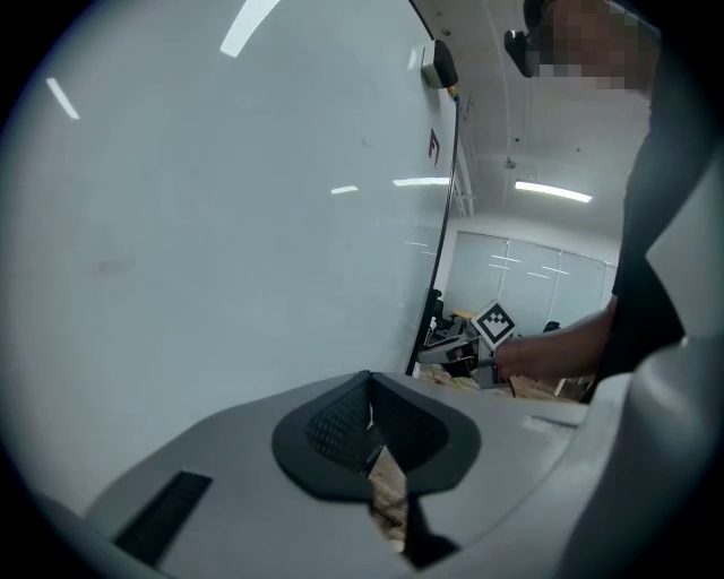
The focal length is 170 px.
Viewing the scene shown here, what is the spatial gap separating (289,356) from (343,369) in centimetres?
7.9

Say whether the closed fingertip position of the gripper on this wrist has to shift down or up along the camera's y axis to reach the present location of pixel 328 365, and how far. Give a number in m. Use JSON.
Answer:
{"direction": "down", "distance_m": 0.020}

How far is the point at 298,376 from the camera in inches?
4.91

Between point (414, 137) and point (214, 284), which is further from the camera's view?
point (414, 137)

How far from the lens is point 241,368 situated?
86mm

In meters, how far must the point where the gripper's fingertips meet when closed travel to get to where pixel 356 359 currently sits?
0.09

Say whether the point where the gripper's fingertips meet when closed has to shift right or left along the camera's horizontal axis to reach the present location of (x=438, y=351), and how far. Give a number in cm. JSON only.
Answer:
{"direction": "right", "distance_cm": 13.5}

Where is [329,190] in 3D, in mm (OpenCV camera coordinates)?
(-23, -68, 107)

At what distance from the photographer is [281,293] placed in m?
0.10

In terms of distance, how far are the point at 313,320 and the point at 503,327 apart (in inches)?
12.10

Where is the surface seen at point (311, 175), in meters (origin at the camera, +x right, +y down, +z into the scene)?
(-0.033, -0.071, 0.093)

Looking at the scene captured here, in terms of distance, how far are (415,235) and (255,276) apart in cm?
22.0

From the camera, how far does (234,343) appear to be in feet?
0.27

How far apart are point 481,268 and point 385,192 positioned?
144.15 inches

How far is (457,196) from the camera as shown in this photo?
2.49 m

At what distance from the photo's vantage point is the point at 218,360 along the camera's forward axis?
74 millimetres

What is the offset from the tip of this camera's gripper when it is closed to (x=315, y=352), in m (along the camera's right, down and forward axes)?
(-0.049, -0.001, 0.025)

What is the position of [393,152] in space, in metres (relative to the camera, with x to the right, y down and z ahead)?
(0.031, -0.144, 0.149)

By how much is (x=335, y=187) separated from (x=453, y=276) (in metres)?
3.63

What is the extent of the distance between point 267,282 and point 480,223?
396.7cm

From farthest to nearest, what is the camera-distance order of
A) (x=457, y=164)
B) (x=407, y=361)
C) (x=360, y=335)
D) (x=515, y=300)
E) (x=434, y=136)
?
(x=515, y=300) > (x=457, y=164) > (x=407, y=361) > (x=434, y=136) > (x=360, y=335)

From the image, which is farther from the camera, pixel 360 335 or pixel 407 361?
pixel 407 361

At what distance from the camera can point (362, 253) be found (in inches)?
6.04

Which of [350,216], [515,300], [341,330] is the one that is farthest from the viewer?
[515,300]

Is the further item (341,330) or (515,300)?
(515,300)

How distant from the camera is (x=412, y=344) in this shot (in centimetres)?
37.8

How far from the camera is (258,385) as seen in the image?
9.7 centimetres
